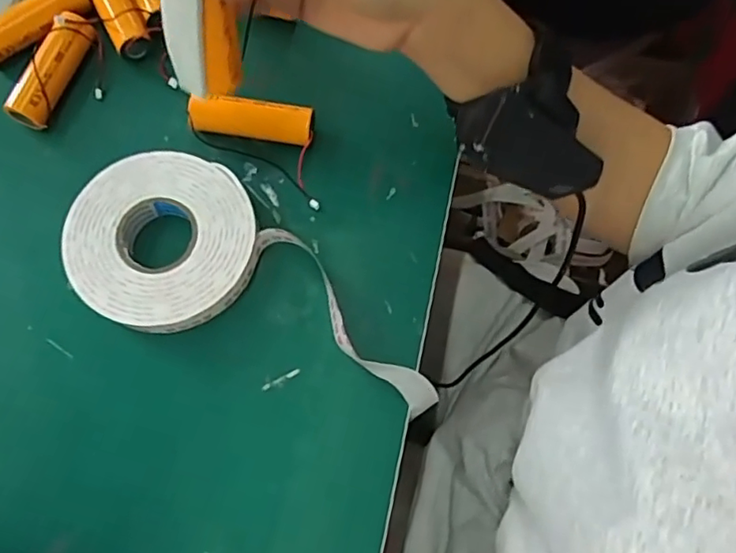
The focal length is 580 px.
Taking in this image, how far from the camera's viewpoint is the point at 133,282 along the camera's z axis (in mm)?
306

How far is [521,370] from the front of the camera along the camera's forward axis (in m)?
0.443

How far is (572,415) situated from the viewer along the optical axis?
272mm

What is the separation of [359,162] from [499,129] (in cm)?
11.7

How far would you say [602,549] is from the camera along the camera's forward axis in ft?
0.659

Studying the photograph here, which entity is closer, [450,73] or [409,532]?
[450,73]

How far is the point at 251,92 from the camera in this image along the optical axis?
37.9 cm

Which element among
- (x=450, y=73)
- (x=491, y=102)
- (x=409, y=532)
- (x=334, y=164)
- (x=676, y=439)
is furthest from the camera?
(x=409, y=532)

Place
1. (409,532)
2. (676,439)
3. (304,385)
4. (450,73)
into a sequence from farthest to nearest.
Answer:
(409,532) > (304,385) > (450,73) > (676,439)

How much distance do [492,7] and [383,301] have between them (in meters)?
0.158

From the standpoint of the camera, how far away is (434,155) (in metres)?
0.346

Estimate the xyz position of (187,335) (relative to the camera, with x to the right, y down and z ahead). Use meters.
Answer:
(-0.099, 0.032, 0.316)

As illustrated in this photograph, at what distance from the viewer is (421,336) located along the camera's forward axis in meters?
0.321

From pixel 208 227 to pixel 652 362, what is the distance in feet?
0.744

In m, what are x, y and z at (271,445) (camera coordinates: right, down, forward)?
(-0.051, 0.090, 0.307)

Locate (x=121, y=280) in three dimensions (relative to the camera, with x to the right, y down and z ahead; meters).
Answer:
(-0.131, 0.002, 0.306)

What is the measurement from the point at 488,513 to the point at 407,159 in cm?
24.1

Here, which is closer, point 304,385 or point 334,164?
point 304,385

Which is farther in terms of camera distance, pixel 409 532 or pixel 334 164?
pixel 409 532

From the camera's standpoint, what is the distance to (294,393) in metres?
0.311

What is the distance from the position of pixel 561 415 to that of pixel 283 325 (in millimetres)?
151

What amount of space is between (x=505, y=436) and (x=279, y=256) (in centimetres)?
20.1

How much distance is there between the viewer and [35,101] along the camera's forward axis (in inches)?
13.15
